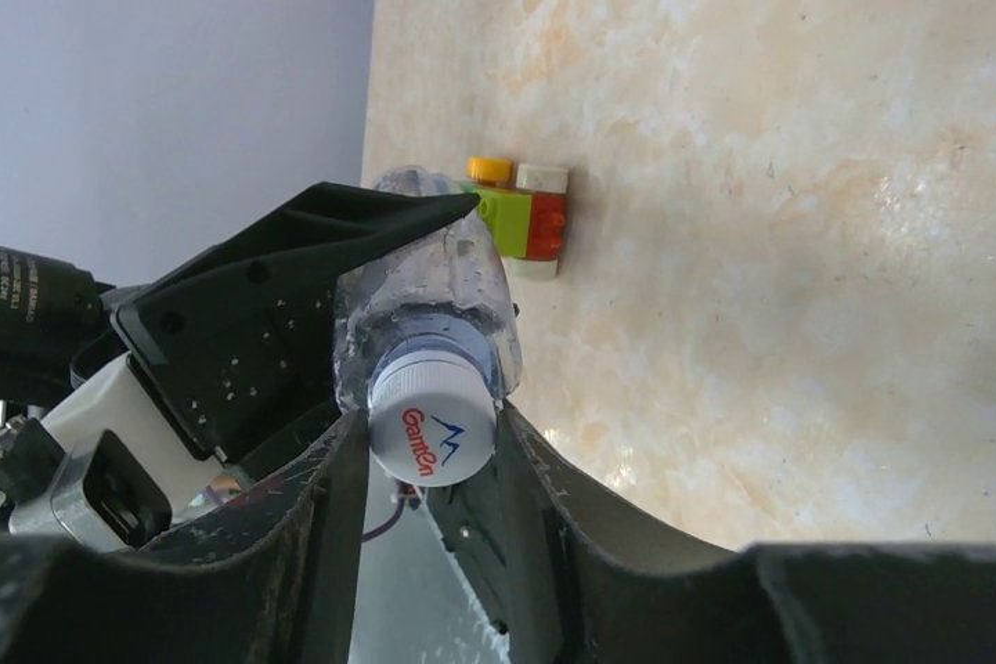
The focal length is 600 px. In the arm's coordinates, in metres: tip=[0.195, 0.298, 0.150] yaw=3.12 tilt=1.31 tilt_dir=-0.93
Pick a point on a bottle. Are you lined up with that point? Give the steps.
Bottle: at (426, 358)
Where the gripper would land, going straight down: (804, 397)
Error right in the image ≈ 0.000 m
Error up in the image ≈ 0.015 m
Image right, in the arm's axes = (cos(yaw), sin(yaw)) = (cos(3.12), sin(3.12)) = (-1.000, 0.022)
Image up, in the arm's axes = (-sin(yaw), cos(yaw)) = (-0.022, -1.000)
Move = error right × image right + error up × image up = 0.000 × (-1.000, 0.022) + 0.015 × (-0.022, -1.000) = (0.000, -0.015) m
Goal = tip + move = (0.195, 0.298) + (0.000, -0.015) = (0.195, 0.283) m
Length of the move = √(0.000² + (-0.015)²) = 0.015 m
Lined up (within 0.02 m)? 0.015 < 0.02, so yes
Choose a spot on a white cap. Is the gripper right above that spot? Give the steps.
White cap: at (430, 401)
Where the gripper would land, going straight down: (804, 397)
Error right in the image ≈ 0.009 m, after correcting for the viewing angle (in raw pixels, the point is left of the landing spot)
Error up in the image ≈ 0.005 m
Image right, in the arm's axes = (cos(yaw), sin(yaw)) = (cos(3.12), sin(3.12)) = (-1.000, 0.022)
Image up, in the arm's axes = (-sin(yaw), cos(yaw)) = (-0.022, -1.000)
Move = error right × image right + error up × image up = 0.009 × (-1.000, 0.022) + 0.005 × (-0.022, -1.000) = (-0.009, -0.005) m
Goal = tip + move = (0.195, 0.298) + (-0.009, -0.005) = (0.186, 0.293) m
Length of the move = √((-0.009)² + (-0.005)²) = 0.010 m
Lined up (within 0.02 m)? 0.010 < 0.02, so yes
